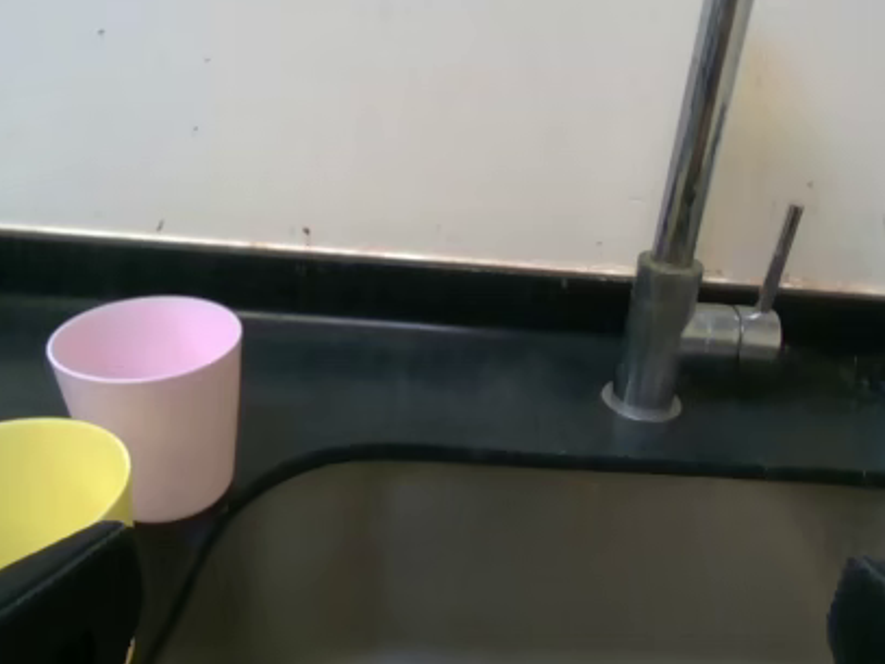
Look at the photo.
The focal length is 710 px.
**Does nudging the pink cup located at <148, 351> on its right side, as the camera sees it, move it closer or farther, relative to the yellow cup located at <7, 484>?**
closer

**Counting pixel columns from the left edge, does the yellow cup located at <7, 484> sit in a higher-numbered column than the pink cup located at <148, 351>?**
no

